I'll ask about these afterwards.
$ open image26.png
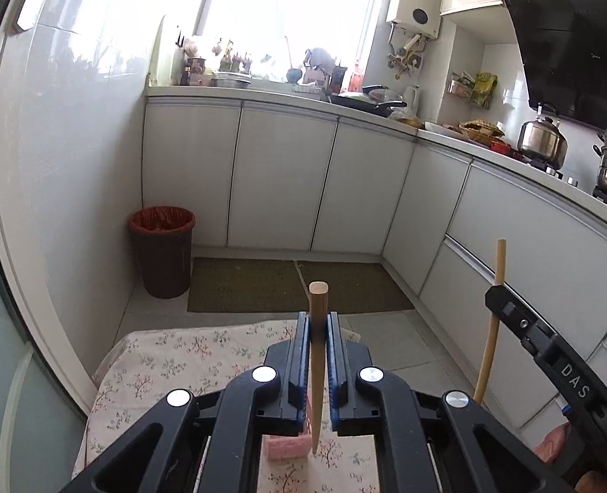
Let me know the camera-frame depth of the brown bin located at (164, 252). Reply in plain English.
Measured from the camera, the brown bin located at (164, 252) is 0.881 meters away.
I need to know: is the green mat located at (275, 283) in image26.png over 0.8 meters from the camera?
Yes
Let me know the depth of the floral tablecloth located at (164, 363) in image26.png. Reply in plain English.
The floral tablecloth located at (164, 363) in image26.png is at a depth of 0.456 meters.
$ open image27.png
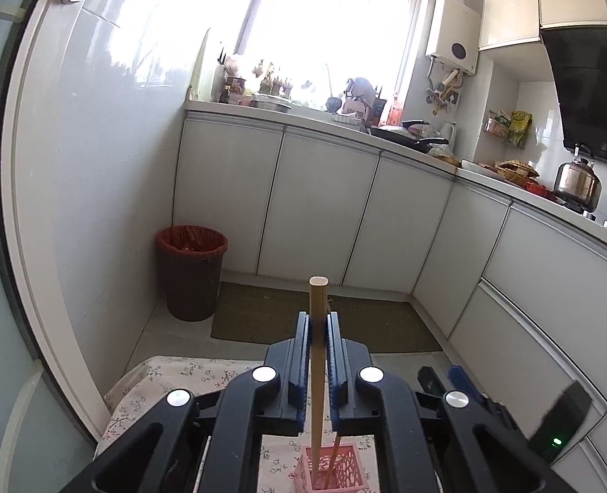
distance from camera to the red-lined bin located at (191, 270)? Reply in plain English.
The red-lined bin located at (191, 270) has a depth from the camera of 0.860 meters.
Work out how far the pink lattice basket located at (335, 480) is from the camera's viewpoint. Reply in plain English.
From where the picture was taken, the pink lattice basket located at (335, 480) is about 0.296 meters away.
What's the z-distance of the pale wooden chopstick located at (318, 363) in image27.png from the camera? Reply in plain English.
Seen from the camera, the pale wooden chopstick located at (318, 363) in image27.png lies at a depth of 0.115 meters.
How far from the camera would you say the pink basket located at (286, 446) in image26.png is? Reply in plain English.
Judging by eye, the pink basket located at (286, 446) in image26.png is 0.311 meters from the camera.
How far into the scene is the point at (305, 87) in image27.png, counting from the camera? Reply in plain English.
Judging by eye, the point at (305, 87) in image27.png is 1.463 meters from the camera.
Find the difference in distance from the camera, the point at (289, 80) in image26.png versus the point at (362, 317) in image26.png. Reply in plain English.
The camera's distance to the point at (289, 80) in image26.png is greater than its distance to the point at (362, 317) in image26.png by 0.336 meters.
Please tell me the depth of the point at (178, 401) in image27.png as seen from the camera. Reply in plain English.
Relative to the camera, the point at (178, 401) in image27.png sits at a depth of 0.065 meters.
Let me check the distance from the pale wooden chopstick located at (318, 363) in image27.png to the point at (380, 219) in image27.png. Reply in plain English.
Measured in 3D, the distance from the pale wooden chopstick located at (318, 363) in image27.png to the point at (380, 219) in image27.png is 1.129 meters.
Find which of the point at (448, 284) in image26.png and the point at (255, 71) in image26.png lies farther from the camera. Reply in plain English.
Between the point at (448, 284) in image26.png and the point at (255, 71) in image26.png, the one lying at greater depth is the point at (255, 71) in image26.png.
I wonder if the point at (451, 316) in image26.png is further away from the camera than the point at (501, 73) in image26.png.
No
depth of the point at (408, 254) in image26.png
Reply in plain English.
The range from the camera to the point at (408, 254) in image26.png is 1.235 meters.
